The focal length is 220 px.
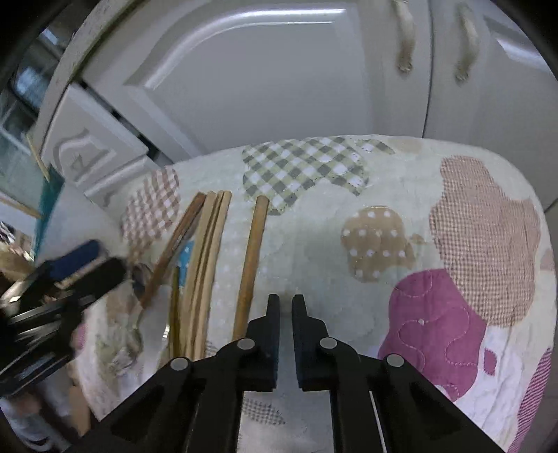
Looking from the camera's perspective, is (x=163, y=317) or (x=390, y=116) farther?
(x=390, y=116)

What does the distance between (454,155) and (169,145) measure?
0.410m

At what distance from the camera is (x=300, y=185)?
0.516ft

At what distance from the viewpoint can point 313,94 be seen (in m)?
0.208

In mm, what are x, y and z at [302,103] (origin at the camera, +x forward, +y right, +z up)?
(223, 26, 179)

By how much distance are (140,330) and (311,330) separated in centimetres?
17.4

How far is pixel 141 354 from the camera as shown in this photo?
0.156 meters

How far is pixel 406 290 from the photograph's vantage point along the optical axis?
0.110m

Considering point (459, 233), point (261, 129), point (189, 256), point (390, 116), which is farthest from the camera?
point (261, 129)

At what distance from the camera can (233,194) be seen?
0.580 ft

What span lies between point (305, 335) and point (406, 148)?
15.5 centimetres

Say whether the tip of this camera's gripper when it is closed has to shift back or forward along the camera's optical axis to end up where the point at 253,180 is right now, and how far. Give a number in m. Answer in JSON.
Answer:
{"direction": "forward", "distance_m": 0.045}

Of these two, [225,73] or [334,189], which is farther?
[225,73]

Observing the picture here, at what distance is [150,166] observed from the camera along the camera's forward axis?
328 millimetres

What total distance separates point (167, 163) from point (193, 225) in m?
0.286

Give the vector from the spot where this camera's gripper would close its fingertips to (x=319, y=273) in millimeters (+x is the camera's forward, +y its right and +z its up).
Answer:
(3, 23, 20)

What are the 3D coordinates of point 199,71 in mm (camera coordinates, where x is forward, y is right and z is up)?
(179, -98, 211)

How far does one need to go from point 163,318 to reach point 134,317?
0.050 meters

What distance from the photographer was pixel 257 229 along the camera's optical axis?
0.155 meters

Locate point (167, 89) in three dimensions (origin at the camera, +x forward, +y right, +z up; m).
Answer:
(0.200, -0.154, 0.213)

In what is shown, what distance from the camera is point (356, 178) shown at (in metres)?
0.144

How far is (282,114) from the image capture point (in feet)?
0.800

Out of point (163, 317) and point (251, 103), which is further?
point (251, 103)

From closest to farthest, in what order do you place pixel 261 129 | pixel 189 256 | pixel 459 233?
pixel 459 233
pixel 189 256
pixel 261 129

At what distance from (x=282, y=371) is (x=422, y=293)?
0.098 meters

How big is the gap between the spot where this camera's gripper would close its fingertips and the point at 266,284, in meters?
0.020

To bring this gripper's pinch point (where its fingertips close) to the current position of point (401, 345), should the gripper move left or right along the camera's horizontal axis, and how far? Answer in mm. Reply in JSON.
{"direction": "right", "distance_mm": 68}
